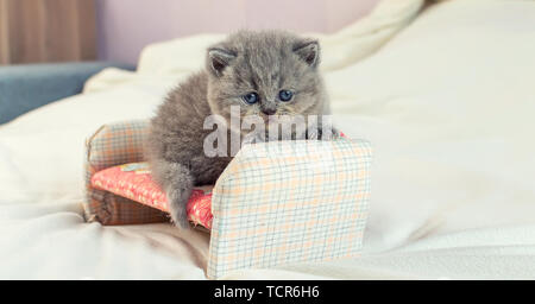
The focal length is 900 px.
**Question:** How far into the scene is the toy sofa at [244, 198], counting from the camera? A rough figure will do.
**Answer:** ~27 inches

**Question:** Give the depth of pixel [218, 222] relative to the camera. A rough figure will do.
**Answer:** ~27 inches

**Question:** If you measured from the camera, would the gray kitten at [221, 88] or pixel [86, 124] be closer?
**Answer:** the gray kitten at [221, 88]

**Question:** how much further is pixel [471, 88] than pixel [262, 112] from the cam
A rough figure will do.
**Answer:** ~10 inches

